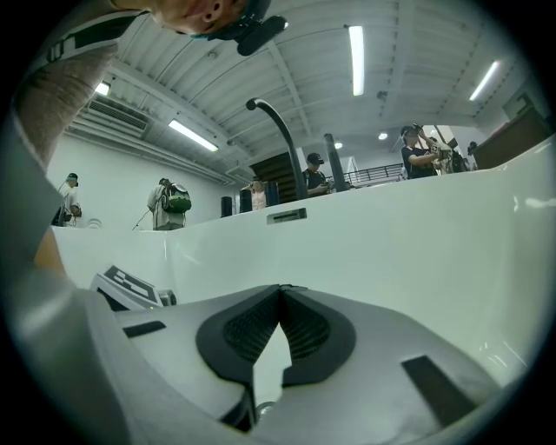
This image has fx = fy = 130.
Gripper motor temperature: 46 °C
**the depth at the overflow plate at [287, 215]?**
Around 0.33 m.

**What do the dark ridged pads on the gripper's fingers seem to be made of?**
They seem to be made of rubber or a soft plastic.

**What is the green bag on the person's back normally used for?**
It is normally used for carrying belongings on one's back.

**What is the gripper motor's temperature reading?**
46 °C

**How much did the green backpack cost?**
Can't tell from the photo.

**Depth estimate for the tall dark curved faucet at [282, 131], please.**
Around 0.38 m.

